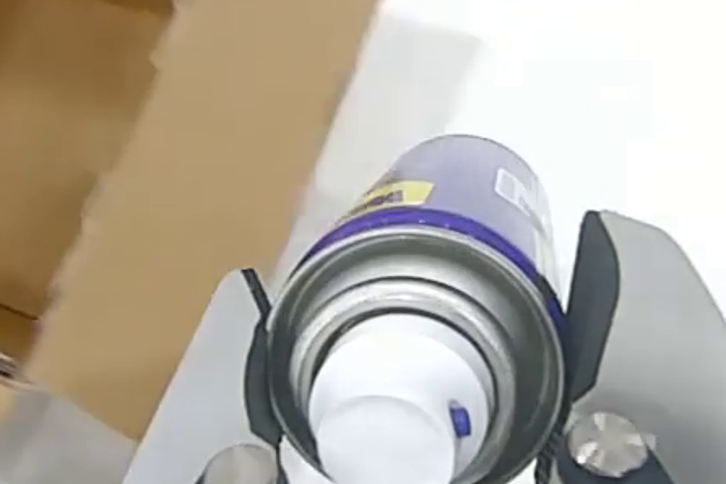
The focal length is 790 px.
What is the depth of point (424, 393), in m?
0.092
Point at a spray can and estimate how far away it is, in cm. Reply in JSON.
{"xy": [416, 333], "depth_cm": 9.8}
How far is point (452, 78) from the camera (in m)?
0.475
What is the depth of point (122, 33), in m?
0.531
